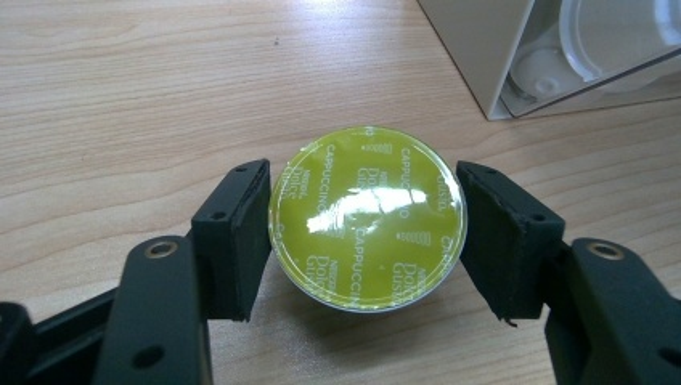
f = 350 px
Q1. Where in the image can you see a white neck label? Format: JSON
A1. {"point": null}

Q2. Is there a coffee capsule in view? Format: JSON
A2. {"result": true}

